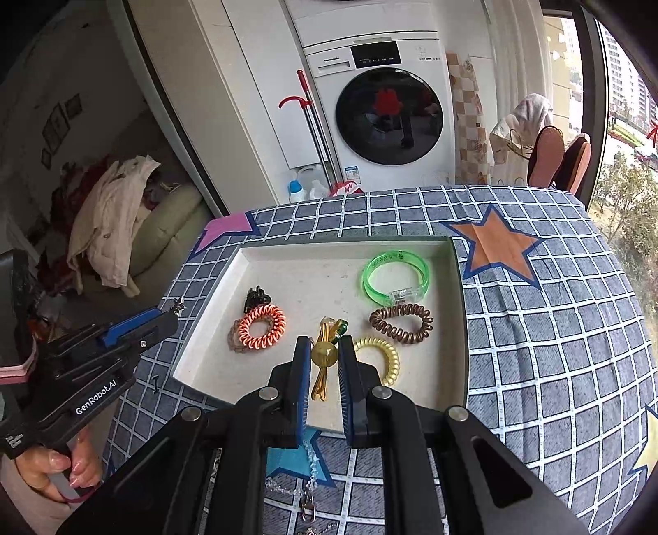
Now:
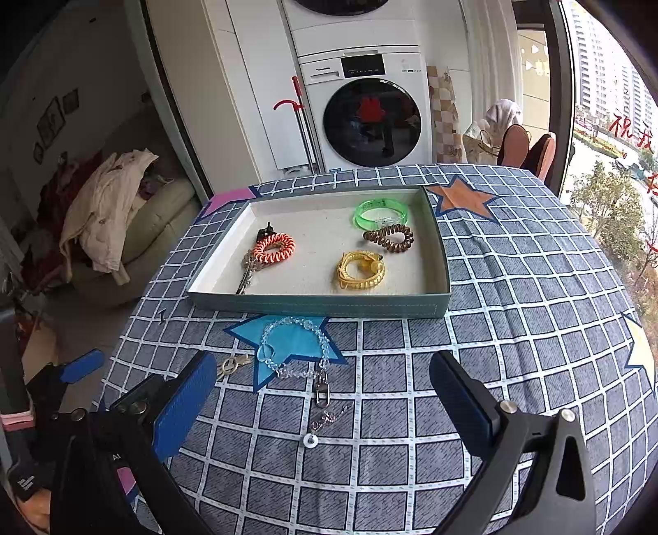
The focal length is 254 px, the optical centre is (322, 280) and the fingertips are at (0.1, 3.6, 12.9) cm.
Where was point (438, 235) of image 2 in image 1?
[463, 320]
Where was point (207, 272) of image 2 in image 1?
[189, 353]
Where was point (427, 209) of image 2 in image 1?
[454, 275]
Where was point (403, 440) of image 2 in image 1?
out of view
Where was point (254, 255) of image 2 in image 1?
[239, 334]
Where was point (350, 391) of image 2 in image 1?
[336, 513]
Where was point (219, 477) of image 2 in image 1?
out of view
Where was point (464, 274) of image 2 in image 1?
[488, 378]
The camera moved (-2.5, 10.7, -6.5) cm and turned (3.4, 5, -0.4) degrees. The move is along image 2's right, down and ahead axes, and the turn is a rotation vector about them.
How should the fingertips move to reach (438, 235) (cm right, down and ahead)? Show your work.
In image 1: (463, 320)
Lens distortion: too large to triangulate
Depth by eye ≈ 25.2 cm
Right of the camera ≈ 12.7 cm
Down from the camera ≈ -4.9 cm
From the fingertips = (right, down, depth) - fingertips = (12.7, -4.9, 25.2) - (0.1, 3.6, 12.9) = (12.6, -8.5, 12.3) cm
Between the fingers? no
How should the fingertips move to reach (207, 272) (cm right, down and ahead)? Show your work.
In image 1: (189, 353)
Lens distortion: too large to triangulate
Depth by eye ≈ 31.3 cm
Right of the camera ≈ -15.4 cm
Down from the camera ≈ -1.2 cm
From the fingertips = (right, down, depth) - fingertips = (-15.4, -1.2, 31.3) - (0.1, 3.6, 12.9) = (-15.5, -4.8, 18.4) cm
Between the fingers? no
